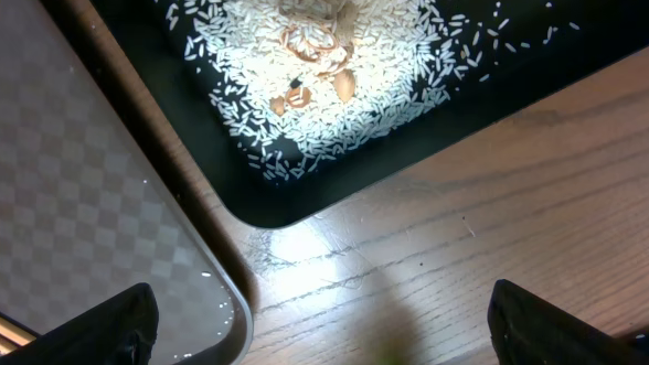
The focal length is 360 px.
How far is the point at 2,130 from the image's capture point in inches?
7.84

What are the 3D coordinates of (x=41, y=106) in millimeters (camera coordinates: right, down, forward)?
(-160, -43, 196)

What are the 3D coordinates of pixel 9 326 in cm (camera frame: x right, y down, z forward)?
(-21.6, 9.9, 23.8)

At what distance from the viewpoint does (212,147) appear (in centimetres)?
18.6

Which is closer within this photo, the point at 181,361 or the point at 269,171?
the point at 269,171

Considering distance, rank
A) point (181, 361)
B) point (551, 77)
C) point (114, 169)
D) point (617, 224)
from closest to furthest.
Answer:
point (551, 77) < point (114, 169) < point (617, 224) < point (181, 361)

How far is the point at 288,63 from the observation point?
188 millimetres

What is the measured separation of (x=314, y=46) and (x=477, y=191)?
12.9 centimetres

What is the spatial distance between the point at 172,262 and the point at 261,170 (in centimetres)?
8.6

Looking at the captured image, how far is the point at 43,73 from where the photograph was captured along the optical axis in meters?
0.190

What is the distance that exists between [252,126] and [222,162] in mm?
29

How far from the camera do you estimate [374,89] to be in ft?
0.641

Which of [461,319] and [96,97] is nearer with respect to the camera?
[96,97]

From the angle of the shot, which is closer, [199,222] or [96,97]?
[96,97]

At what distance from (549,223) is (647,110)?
8.2 centimetres

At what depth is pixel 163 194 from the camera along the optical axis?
0.212 m

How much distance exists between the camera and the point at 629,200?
0.225m

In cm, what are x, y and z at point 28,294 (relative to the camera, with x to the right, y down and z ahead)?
(-19.8, 7.5, 23.2)

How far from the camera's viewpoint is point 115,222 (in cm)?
21.8

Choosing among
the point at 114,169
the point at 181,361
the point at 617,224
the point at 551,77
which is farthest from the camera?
the point at 181,361

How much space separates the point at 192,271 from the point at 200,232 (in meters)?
0.027

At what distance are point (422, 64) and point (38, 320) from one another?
0.298 metres

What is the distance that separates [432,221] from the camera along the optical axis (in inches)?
8.91
